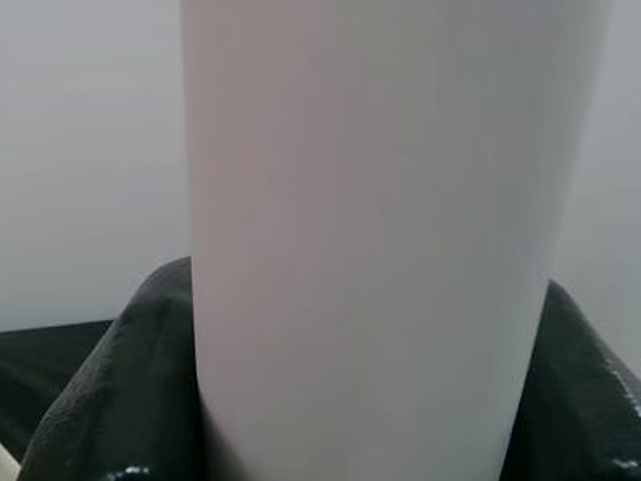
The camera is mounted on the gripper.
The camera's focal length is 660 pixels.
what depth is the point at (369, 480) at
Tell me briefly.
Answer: About 2.3 in from the camera.
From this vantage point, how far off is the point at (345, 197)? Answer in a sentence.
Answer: It's roughly 2.1 in from the lens.
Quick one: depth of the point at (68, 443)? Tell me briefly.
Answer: 2.1 in.
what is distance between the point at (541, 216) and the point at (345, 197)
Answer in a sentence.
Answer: That's roughly 0.7 in.
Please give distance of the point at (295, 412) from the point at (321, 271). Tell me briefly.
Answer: Somewhere around 0.5 in.
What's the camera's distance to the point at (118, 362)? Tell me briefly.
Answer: Around 2.4 in.
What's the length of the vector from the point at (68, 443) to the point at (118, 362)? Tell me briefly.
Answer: Somewhere around 0.4 in.
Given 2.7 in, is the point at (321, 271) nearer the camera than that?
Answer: yes
